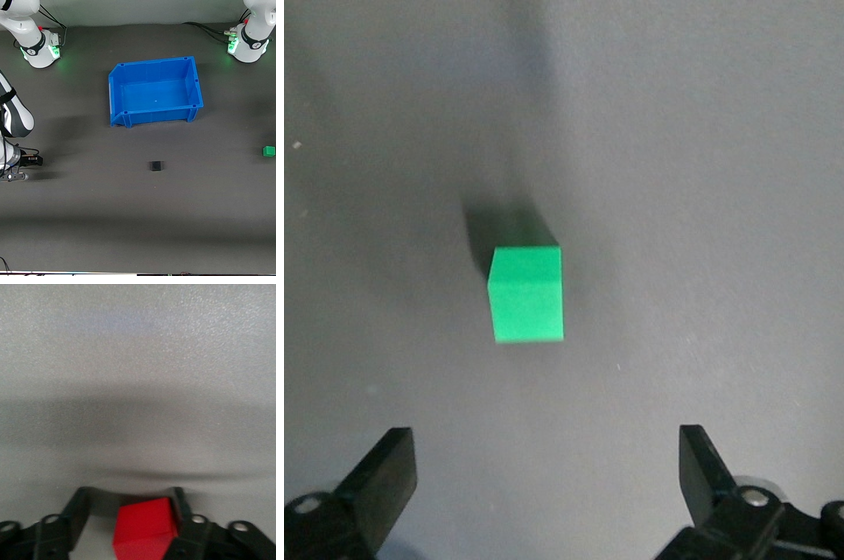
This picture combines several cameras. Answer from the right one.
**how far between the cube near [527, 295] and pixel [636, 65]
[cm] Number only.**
11.0

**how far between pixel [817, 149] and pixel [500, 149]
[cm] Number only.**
14.7

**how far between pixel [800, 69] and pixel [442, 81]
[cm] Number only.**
15.0

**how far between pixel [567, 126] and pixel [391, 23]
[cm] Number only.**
7.9

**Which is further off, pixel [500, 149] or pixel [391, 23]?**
pixel [500, 149]

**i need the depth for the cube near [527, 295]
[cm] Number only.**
21.3

